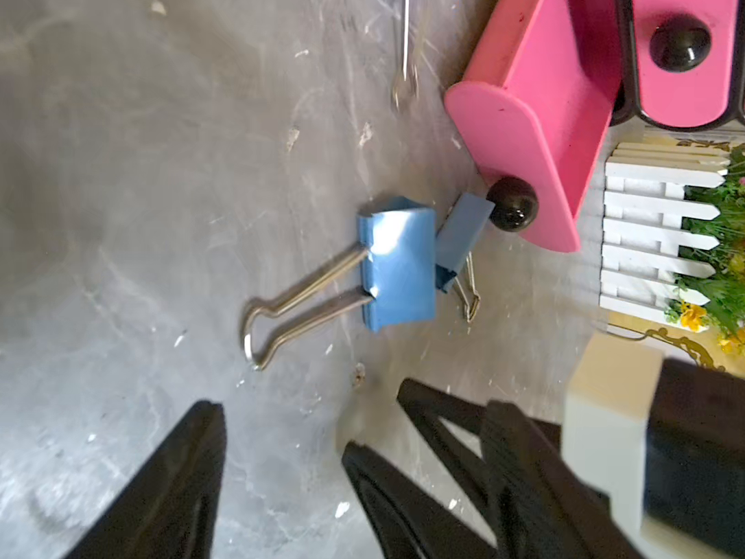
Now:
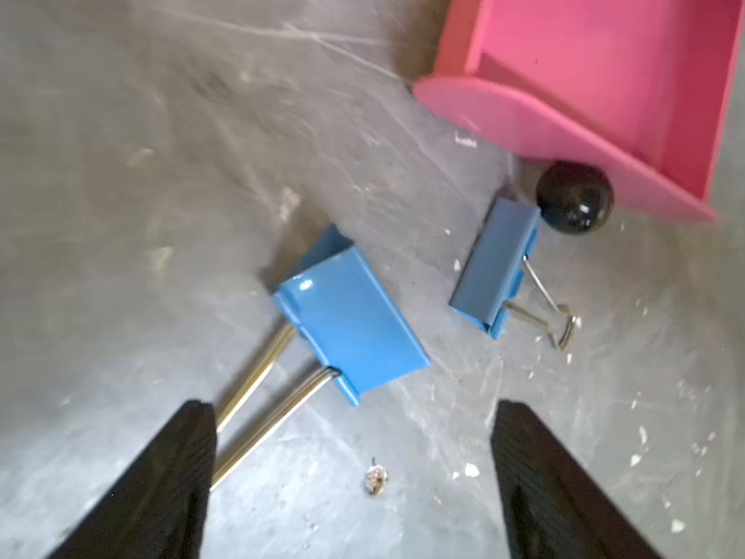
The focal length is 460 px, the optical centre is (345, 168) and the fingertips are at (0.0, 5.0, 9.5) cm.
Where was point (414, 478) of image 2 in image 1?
[377, 384]
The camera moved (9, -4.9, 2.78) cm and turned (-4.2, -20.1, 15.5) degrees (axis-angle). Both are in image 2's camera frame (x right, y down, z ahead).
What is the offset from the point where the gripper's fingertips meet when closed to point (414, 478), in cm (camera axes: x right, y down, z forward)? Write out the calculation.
In image 1: (377, 384)
Lens distortion: small
With the camera's turn undone = (377, 384) rotated by (4.2, 20.1, -15.5) degrees = (604, 326)
Parallax in x = 604 − 414 = 190 px
Pixels from centre = 604 − 345 = 259 px
Depth = (focal length × move right − pixels from centre × move ahead) / parallax = (460 × 9 − 259 × 2.78) / 190 = (4140 − 720.02) / 190 = 3419.98 / 190 = 18.0 cm
Right of the camera ≈ 2.7 cm
Down from the camera ≈ 11.4 cm
From the fingertips = (right, down, depth) − fingertips = (2.7, 11.4, 18.0) − (0.0, 5.0, 9.5) = (2.7, 6.4, 8.5) cm
Would closing now pinch that exact spot? no
